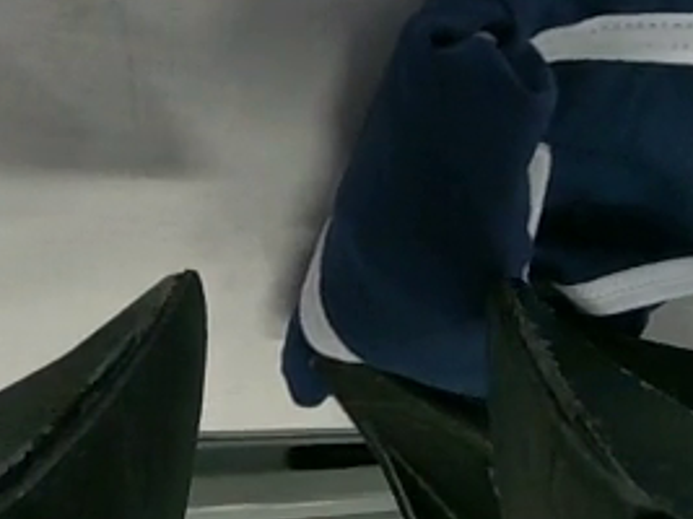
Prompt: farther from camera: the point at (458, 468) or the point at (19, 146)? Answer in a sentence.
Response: Between the point at (458, 468) and the point at (19, 146), the greater distance from the camera belongs to the point at (458, 468).

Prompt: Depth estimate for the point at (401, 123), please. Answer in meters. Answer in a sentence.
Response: In camera coordinates, the point at (401, 123) has a depth of 0.147m.

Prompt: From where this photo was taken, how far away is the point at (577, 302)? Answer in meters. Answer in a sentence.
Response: The camera sees the point at (577, 302) at a depth of 0.196m.

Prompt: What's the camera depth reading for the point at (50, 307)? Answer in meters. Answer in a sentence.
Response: Seen from the camera, the point at (50, 307) lies at a depth of 0.183m.

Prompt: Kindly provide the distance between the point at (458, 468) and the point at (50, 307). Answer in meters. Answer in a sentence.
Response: The real-world distance between the point at (458, 468) and the point at (50, 307) is approximately 0.082m.

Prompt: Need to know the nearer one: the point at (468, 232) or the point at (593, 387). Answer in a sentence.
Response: Of the point at (468, 232) and the point at (593, 387), the camera is closer to the point at (593, 387).

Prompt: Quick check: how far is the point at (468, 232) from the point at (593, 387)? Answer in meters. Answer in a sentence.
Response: From the point at (468, 232) to the point at (593, 387) it is 0.056m.

